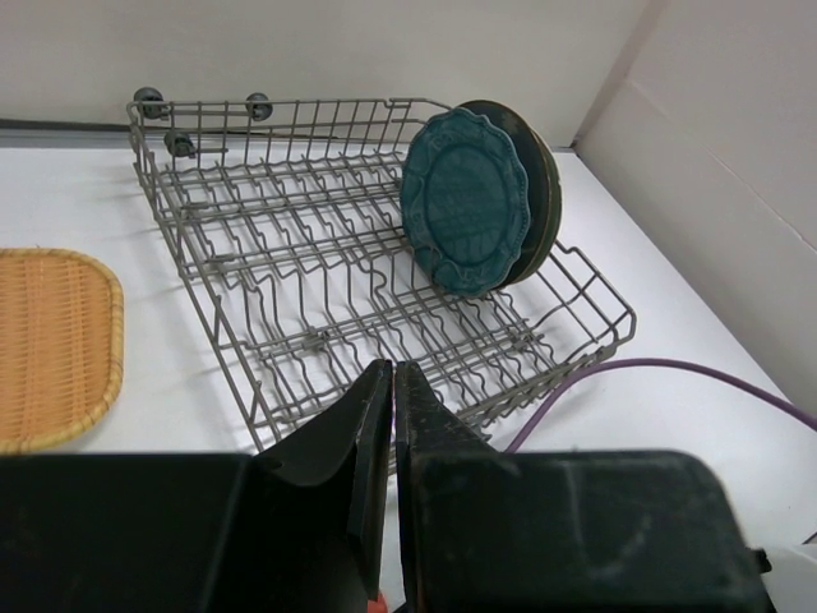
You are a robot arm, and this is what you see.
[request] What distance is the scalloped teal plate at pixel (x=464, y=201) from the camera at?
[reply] 0.562m
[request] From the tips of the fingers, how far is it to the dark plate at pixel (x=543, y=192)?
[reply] 0.390m
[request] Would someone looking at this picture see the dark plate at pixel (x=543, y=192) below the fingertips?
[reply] No
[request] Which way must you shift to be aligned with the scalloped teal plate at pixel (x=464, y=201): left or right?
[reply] Right
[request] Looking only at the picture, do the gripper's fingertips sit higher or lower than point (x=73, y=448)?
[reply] Higher
